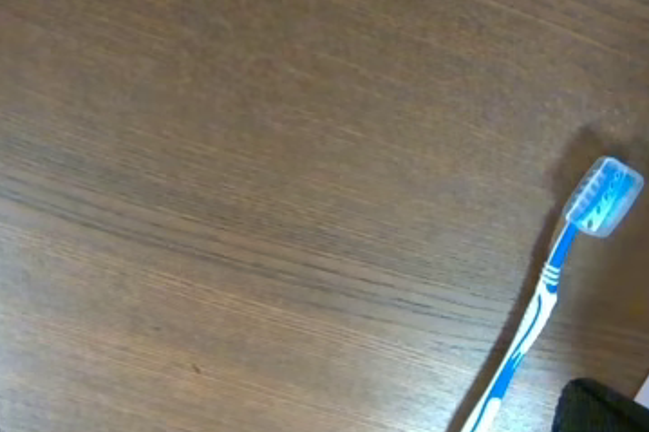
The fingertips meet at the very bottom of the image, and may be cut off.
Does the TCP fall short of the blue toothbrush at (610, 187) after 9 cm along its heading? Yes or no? yes
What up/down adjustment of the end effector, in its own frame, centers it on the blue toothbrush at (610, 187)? 4.2 cm down
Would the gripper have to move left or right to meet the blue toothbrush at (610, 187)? right
